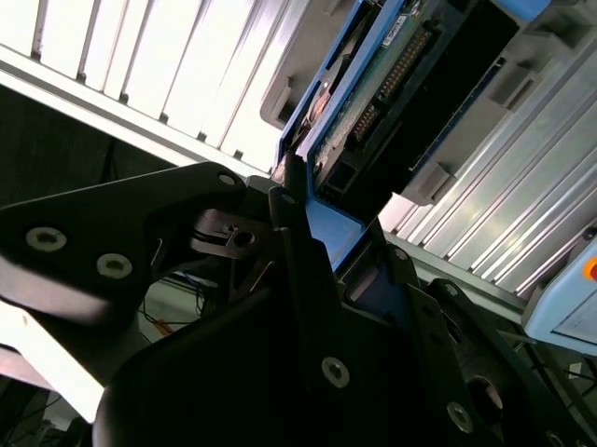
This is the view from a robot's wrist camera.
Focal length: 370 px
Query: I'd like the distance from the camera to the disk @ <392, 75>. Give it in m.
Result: The camera is 0.117 metres from the disk @ <392, 75>.
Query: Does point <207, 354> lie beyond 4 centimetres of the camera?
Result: Yep
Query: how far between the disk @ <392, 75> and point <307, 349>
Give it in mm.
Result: 90 millimetres or so.
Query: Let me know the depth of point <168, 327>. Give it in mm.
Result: Close to 1431 millimetres.
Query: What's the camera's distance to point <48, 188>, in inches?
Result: Roughly 50.7 inches.
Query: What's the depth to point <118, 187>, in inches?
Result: Around 3.4 inches.
